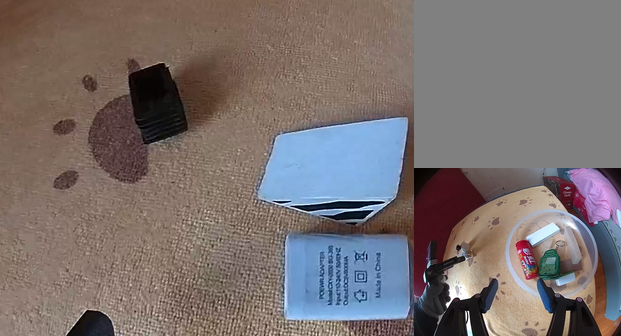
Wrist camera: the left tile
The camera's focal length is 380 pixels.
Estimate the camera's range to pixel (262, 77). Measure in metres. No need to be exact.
Maybe 0.17 metres.

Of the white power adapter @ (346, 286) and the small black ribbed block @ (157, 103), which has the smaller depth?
Going with the white power adapter.

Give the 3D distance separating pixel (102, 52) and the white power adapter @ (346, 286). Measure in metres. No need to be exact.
Roughly 0.16 metres.

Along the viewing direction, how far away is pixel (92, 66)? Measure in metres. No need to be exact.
It's roughly 0.19 metres from the lens.

